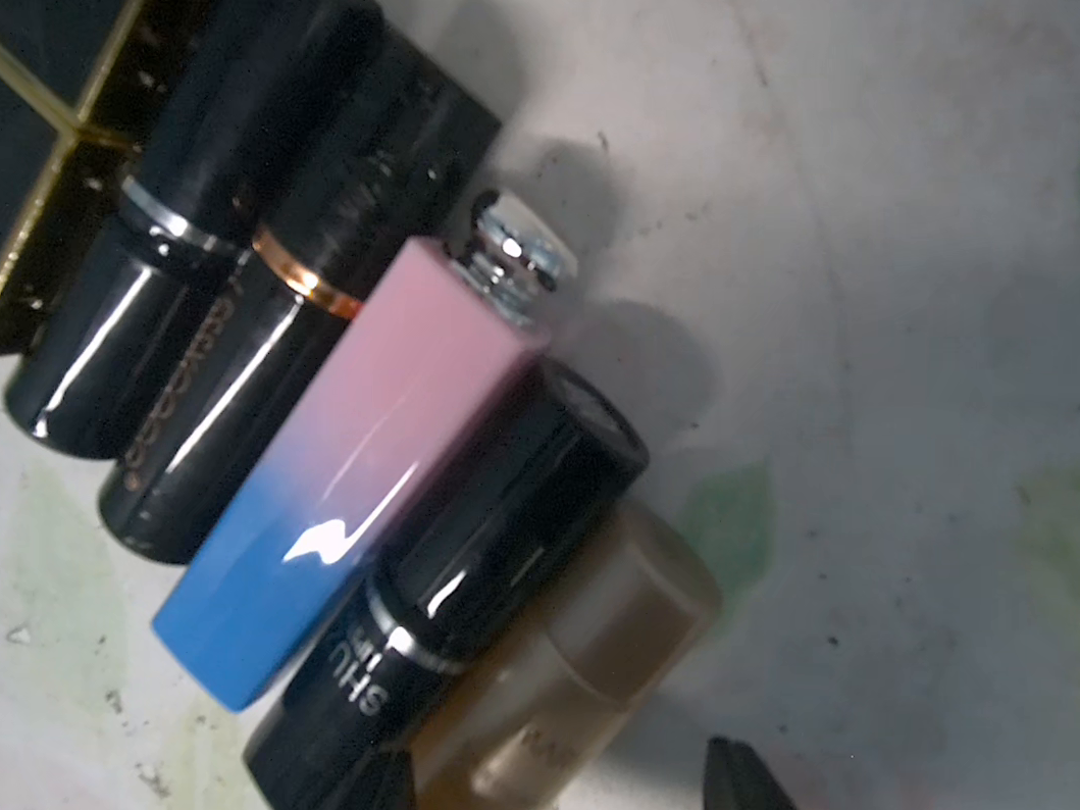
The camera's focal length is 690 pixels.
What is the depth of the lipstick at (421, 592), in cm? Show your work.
Real span ~ 1.9 cm
Edge pixels: (376, 554), (486, 647)
Apparent span = sqrt((486 - 376)**2 + (647 - 554)**2) = 144 px
Distance from the camera = focal length * real span / apparent span = 690 * 1.9 / 144 = 9.1 cm
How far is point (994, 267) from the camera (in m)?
0.090
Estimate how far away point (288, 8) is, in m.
0.084
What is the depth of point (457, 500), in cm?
9.1
